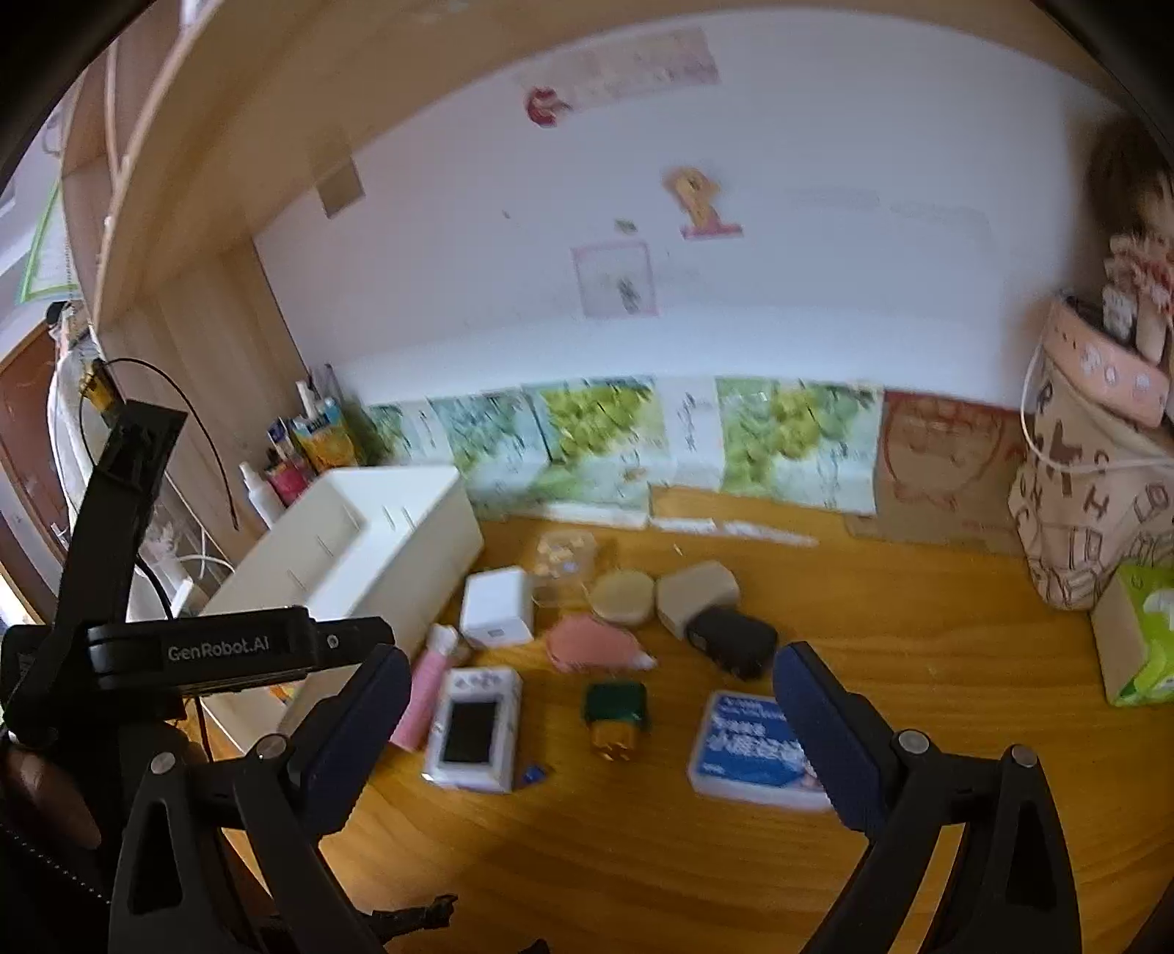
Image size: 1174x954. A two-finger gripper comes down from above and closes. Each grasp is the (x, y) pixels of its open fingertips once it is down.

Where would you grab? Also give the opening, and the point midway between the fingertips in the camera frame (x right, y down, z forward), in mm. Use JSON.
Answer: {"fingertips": [[580, 746], [669, 705]], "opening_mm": 63, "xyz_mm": [19, 133, 269]}

